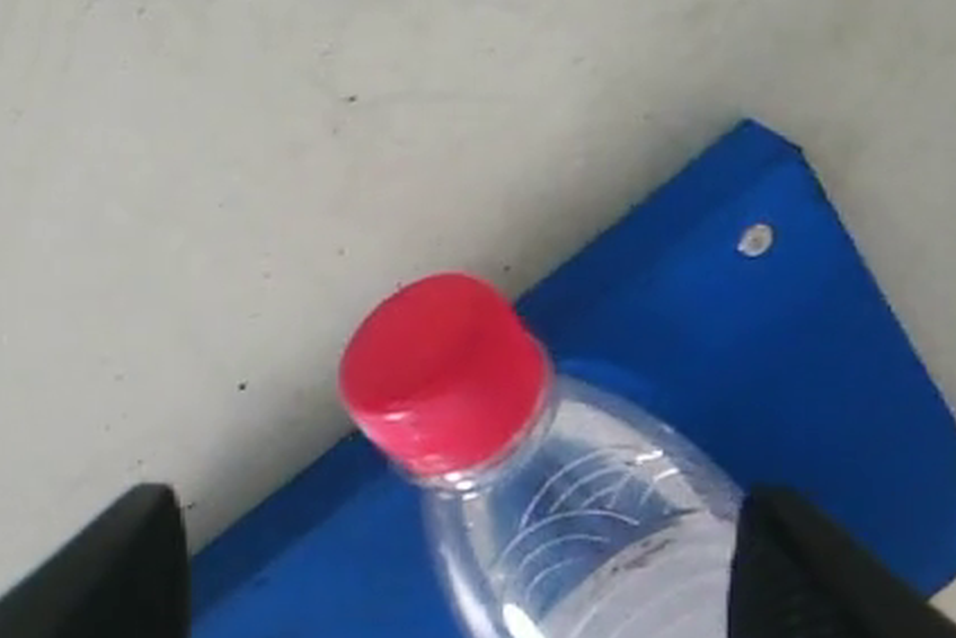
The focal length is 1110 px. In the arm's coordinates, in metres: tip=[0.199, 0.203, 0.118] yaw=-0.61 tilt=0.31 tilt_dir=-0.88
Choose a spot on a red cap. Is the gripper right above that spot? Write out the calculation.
Red cap: at (440, 366)
Going straight down, the gripper lands at: (291, 173)
Offset right in the picture ≈ 0.013 m
Offset up in the picture ≈ -0.009 m
Picture right, in the arm's axes = (cos(yaw), sin(yaw)) = (cos(-0.61), sin(-0.61)) = (0.820, -0.573)
Picture up, in the arm's axes = (-sin(yaw), cos(yaw)) = (0.573, 0.820)
Move = offset right × picture right + offset up × picture up = 0.013 × (0.820, -0.573) + (-0.009) × (0.573, 0.820) = (0.006, -0.015) m
Target = tip + move = (0.199, 0.203) + (0.006, -0.015) = (0.205, 0.188) m
Distance to move = √(0.006² + (-0.015)²) = 0.016 m
Lined up (within 0.02 m)? 0.016 < 0.02, so yes
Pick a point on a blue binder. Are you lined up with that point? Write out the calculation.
Blue binder: at (774, 386)
Going straight down, the gripper lands at: (291, 173)
Offset right in the picture ≈ 0.105 m
Offset up in the picture ≈ -0.052 m
Picture right, in the arm's axes = (cos(yaw), sin(yaw)) = (cos(-0.61), sin(-0.61)) = (0.820, -0.573)
Picture up, in the arm's axes = (-sin(yaw), cos(yaw)) = (0.573, 0.820)
Move = offset right × picture right + offset up × picture up = 0.105 × (0.820, -0.573) + (-0.052) × (0.573, 0.820) = (0.056, -0.103) m
Target = tip + move = (0.199, 0.203) + (0.056, -0.103) = (0.255, 0.100) m
Distance to move = √(0.056² + (-0.103)²) = 0.117 m
Lined up (within 0.02 m)? 0.117 ≥ 0.02, so no
